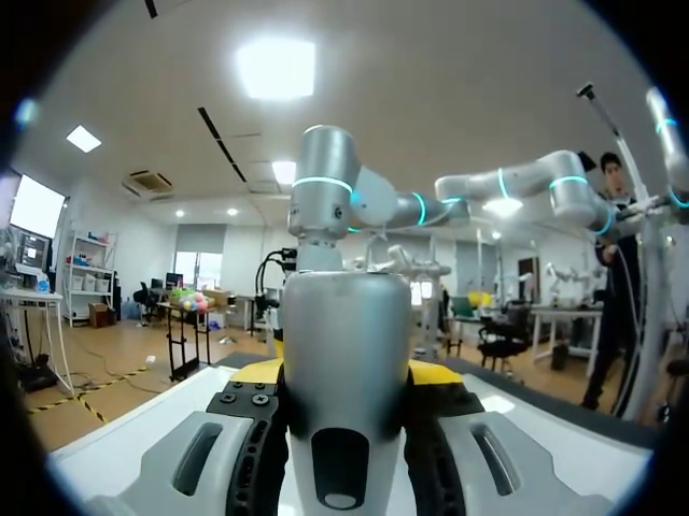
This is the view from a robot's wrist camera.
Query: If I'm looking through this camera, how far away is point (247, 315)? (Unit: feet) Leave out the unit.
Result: 14.2
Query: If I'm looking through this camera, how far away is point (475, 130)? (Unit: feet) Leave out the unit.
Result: 6.1
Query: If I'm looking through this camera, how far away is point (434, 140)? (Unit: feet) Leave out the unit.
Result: 7.1
